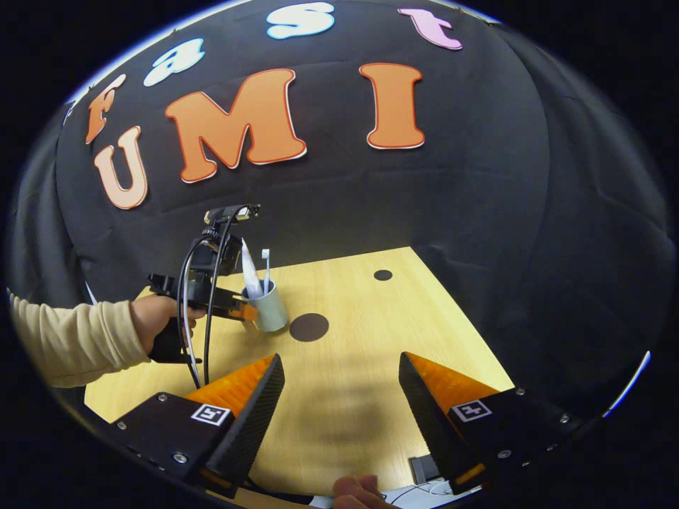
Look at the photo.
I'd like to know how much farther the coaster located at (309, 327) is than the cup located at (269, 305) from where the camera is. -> Roughly 2.6 inches
